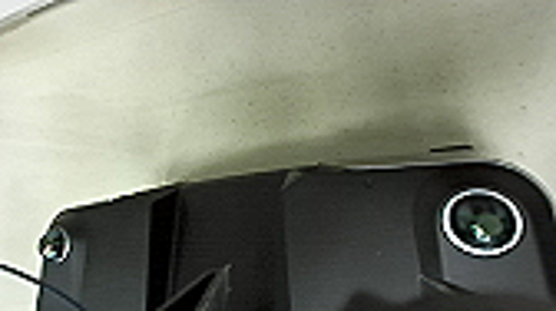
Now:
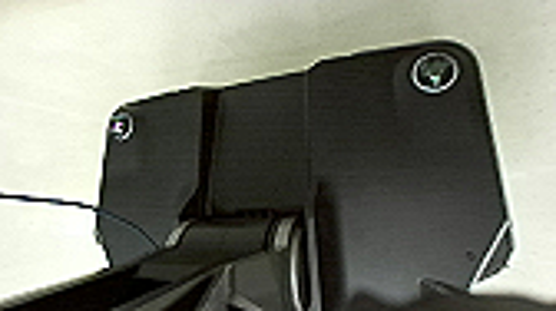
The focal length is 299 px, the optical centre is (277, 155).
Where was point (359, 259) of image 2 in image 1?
out of view
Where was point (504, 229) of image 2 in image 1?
out of view
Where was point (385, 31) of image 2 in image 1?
[393, 85]
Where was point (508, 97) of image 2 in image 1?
out of view
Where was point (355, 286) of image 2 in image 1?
out of view
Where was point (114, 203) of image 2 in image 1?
out of view
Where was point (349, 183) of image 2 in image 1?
out of view
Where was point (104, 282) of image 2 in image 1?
out of view
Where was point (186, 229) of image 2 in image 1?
out of view
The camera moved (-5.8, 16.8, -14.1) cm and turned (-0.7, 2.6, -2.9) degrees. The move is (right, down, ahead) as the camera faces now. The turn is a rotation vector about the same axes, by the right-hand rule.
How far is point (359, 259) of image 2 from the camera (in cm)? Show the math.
Match in image 1: out of view, so can't triangulate
Estimated depth ≈ 38.4 cm
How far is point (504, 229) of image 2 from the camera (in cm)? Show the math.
Match in image 1: out of view, so can't triangulate
Estimated depth ≈ 34.4 cm
